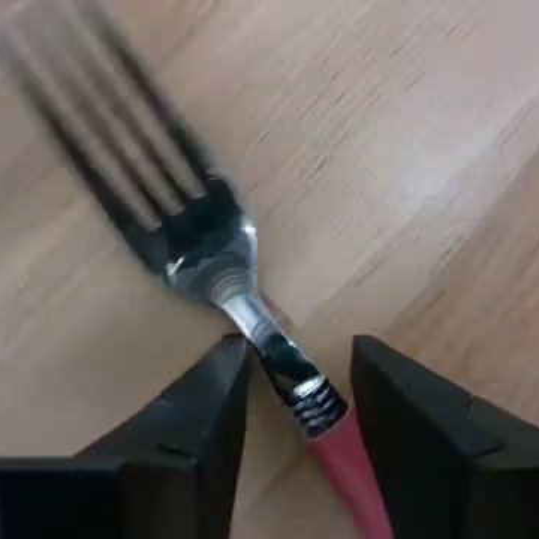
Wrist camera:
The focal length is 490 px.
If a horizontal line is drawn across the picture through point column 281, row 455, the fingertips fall above it.
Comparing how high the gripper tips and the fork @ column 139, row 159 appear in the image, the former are lower.
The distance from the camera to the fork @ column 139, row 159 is 10.4 cm.
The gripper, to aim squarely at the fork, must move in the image up.
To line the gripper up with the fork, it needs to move 3.6 cm left.
